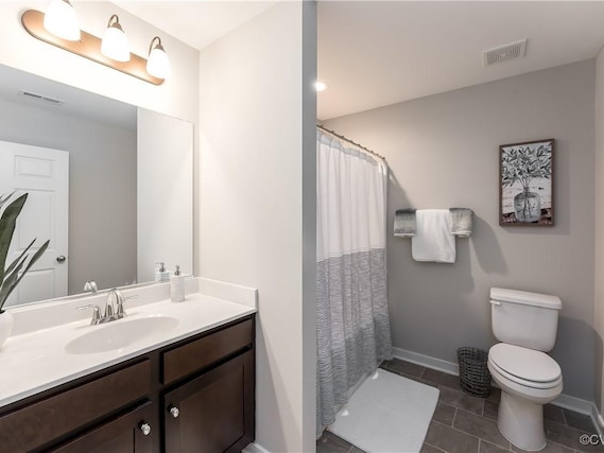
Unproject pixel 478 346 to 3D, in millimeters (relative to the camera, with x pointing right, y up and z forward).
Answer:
(1453, -986, 2250)

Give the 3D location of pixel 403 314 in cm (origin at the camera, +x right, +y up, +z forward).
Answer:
(96, -83, 259)

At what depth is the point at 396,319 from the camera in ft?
8.63

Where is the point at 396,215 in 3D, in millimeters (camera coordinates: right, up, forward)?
(861, 97, 2496)

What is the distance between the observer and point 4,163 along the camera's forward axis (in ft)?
3.74

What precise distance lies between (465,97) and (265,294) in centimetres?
226

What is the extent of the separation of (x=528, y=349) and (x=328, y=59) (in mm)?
2400

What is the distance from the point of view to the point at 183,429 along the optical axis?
1.17m

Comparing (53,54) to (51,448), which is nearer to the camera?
(51,448)

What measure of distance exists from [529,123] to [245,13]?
2.10m

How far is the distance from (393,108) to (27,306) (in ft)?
9.44

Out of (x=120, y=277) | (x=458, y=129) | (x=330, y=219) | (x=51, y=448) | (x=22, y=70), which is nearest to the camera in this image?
(x=51, y=448)

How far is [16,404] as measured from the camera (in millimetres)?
783

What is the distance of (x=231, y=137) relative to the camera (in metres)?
1.62

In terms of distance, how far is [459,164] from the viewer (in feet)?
7.56

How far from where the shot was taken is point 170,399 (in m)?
1.12

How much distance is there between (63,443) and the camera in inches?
33.9

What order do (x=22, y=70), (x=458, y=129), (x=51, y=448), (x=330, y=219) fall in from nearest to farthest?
(x=51, y=448), (x=22, y=70), (x=330, y=219), (x=458, y=129)

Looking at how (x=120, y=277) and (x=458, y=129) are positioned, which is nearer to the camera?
(x=120, y=277)

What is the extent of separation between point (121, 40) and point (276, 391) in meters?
1.89

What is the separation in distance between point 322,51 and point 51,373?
2.10 m

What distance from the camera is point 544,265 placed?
6.54 feet

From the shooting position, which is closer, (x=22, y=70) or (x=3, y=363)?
(x=3, y=363)
